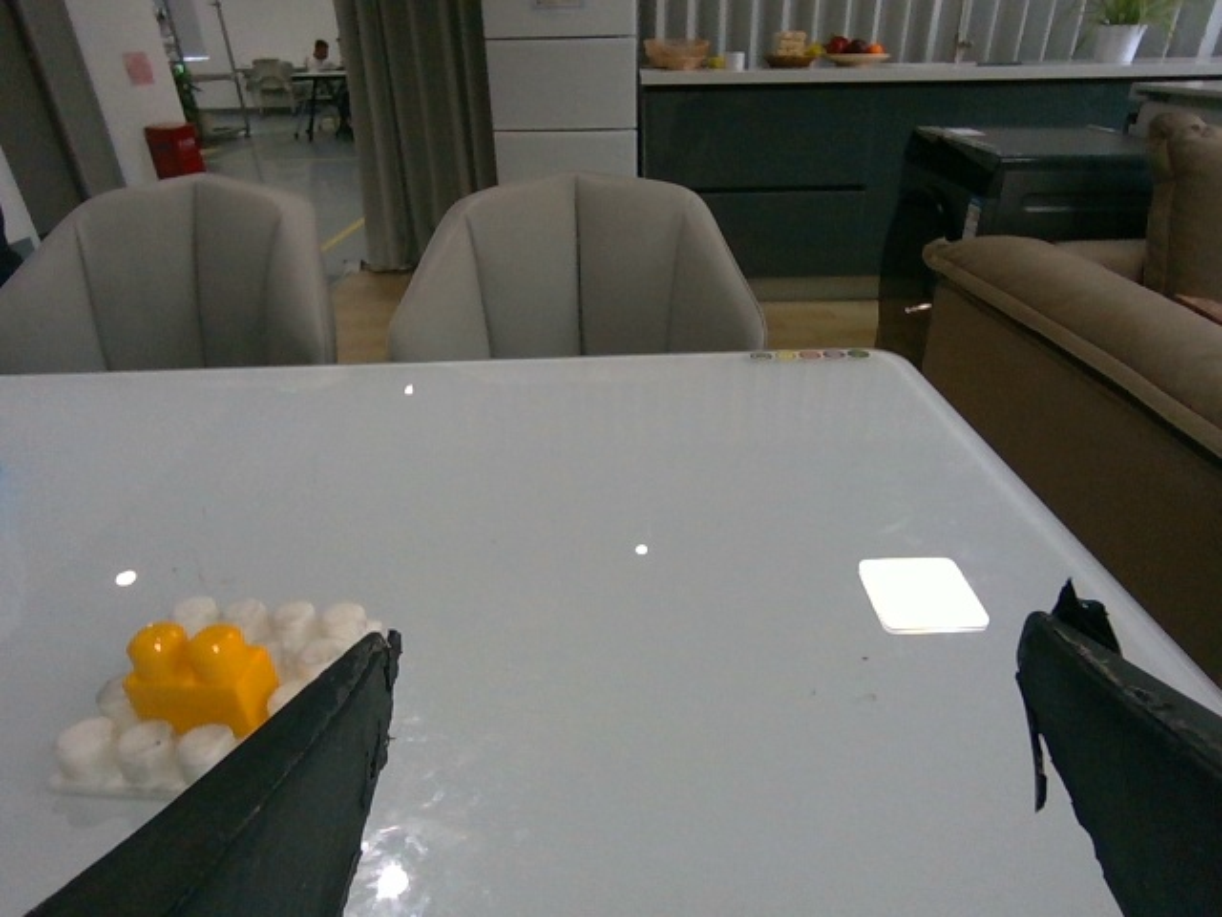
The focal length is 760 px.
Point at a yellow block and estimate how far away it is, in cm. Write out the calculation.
Pixel: (191, 673)
Edge pixels: (198, 726), (204, 629)
Span in pixels = √((204 - 198)² + (726 - 629)²) = 97 px
True span ≈ 5.0 cm
Distance = focal length × true span / span in pixels = 760 × 5.0 / 97 = 39.2 cm
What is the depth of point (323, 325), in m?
0.993
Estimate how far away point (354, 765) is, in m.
0.087
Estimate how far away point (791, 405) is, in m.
0.785
